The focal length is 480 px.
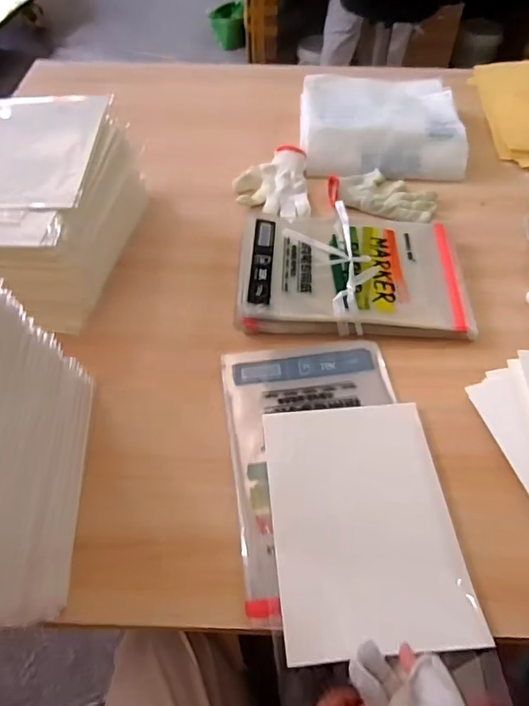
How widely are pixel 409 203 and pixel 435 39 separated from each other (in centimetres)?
206.9

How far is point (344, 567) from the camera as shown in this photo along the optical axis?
0.503 m

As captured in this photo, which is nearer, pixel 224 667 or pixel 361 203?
pixel 224 667

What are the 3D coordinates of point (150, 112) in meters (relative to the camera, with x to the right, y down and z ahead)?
(-0.226, -0.474, 0.952)

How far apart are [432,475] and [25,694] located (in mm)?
1104

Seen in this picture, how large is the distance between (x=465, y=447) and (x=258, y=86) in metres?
0.854

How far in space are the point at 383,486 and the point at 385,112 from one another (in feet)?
2.314

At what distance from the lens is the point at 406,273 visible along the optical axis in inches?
28.33

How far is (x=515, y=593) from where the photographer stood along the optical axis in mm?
464

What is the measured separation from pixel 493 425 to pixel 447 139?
1.908 ft

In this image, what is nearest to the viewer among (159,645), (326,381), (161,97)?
(159,645)

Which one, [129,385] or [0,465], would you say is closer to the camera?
[0,465]

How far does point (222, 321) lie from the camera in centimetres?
69.3

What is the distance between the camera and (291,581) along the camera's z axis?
1.607ft

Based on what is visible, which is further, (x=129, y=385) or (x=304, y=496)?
(x=129, y=385)

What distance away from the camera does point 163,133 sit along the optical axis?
3.193ft

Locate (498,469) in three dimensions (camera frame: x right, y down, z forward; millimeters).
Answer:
(255, 126, 524)

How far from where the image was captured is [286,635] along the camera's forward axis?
0.452 metres

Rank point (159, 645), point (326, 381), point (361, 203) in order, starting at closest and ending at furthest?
point (159, 645), point (326, 381), point (361, 203)

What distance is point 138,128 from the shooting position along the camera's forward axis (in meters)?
0.944

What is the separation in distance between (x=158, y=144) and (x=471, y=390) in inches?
30.05

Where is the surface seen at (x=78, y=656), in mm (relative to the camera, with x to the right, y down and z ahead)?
(-435, 710, 1128)

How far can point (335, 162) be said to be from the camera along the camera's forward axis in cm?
89.0
